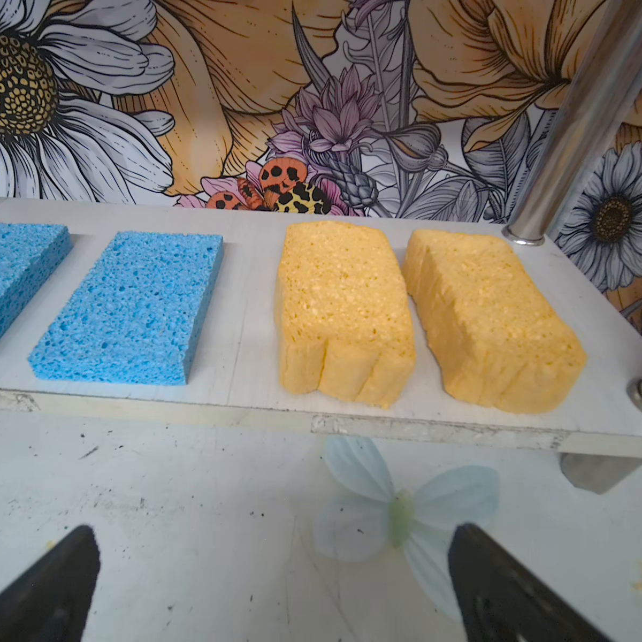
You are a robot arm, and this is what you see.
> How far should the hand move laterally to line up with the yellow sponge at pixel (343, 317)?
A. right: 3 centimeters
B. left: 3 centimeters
A
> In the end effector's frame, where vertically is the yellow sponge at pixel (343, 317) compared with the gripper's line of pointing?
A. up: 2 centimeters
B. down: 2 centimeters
A
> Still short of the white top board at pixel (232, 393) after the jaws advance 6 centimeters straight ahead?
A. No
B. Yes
B
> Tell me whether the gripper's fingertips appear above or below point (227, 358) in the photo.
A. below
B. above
A
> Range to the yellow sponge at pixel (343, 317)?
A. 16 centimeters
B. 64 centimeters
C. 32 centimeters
A
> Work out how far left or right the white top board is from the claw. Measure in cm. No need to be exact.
Left: 2 centimeters
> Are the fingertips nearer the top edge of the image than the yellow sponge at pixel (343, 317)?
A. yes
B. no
B
